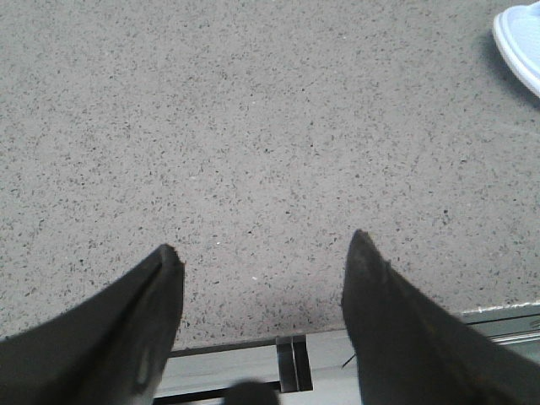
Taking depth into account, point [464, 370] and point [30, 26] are 44.9 centimetres apart.
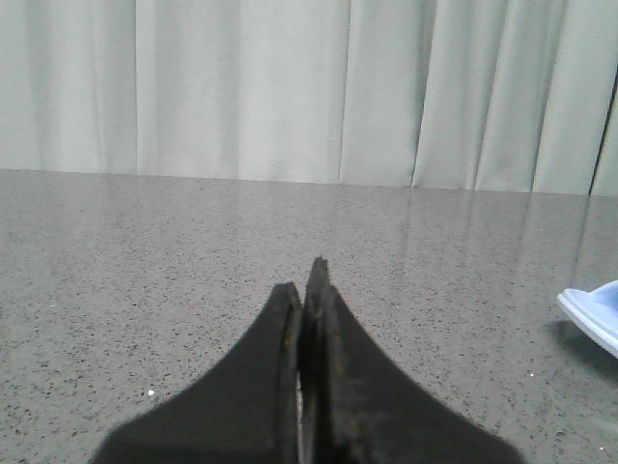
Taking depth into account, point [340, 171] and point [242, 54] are 22.9 centimetres apart.
